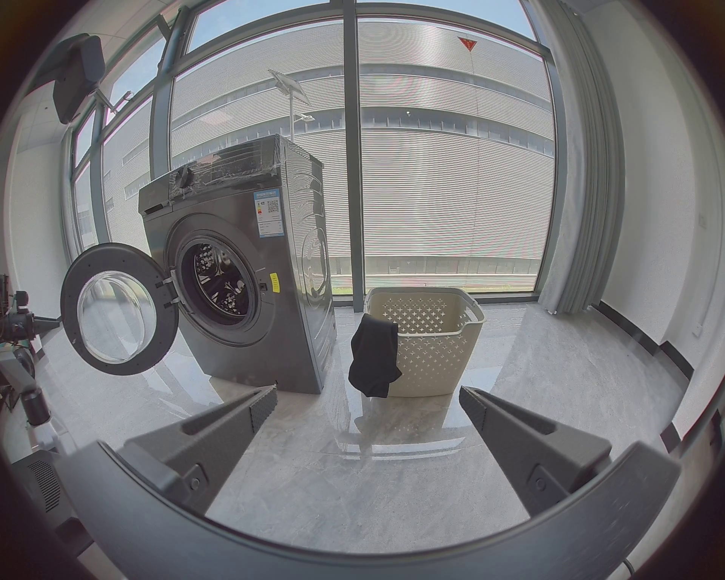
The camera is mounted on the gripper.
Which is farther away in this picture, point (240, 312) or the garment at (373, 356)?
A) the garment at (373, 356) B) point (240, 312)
B) point (240, 312)

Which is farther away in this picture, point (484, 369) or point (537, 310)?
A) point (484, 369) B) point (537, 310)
B) point (537, 310)

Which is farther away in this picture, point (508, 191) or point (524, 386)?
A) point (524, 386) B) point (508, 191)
B) point (508, 191)

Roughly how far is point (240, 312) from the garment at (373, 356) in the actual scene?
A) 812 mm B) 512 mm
B) 512 mm

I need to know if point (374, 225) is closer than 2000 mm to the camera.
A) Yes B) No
A) Yes

